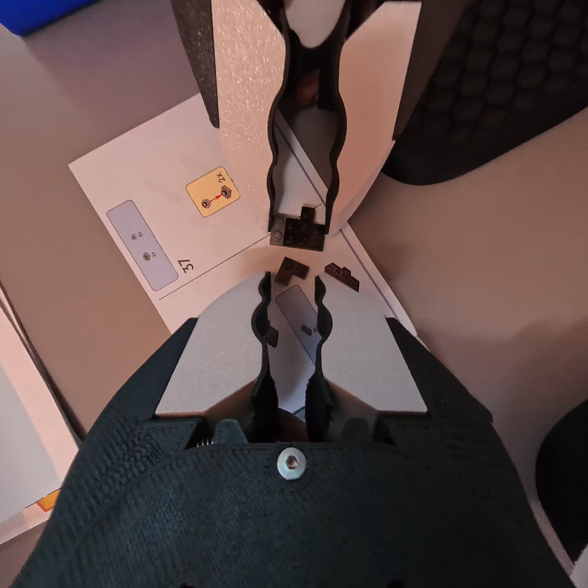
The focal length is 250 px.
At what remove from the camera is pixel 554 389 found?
0.16 metres

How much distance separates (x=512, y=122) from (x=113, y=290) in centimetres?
25.1

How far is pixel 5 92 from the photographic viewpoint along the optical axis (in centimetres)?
14.5

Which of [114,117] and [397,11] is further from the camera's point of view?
[114,117]

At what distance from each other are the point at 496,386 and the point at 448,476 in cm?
14.4

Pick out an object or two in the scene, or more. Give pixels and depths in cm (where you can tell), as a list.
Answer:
- printed brick drawing [343,275]
- loose black L-shaped plate [290,269]: 15.0 cm

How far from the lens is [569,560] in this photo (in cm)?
15.5

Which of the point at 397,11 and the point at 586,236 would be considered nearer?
the point at 397,11

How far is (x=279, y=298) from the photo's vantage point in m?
0.15

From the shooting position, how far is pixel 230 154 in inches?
4.47

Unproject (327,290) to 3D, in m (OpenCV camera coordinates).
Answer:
(0.015, -0.002, 0.109)

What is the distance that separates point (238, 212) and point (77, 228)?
0.10 m

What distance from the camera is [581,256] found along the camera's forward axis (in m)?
0.16

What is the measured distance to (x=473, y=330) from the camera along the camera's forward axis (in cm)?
15.7

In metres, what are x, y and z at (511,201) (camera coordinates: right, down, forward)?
(0.141, -0.060, 0.161)

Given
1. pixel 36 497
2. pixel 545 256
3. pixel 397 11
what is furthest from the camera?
pixel 545 256

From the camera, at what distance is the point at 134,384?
69 mm

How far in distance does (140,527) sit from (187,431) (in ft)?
0.06
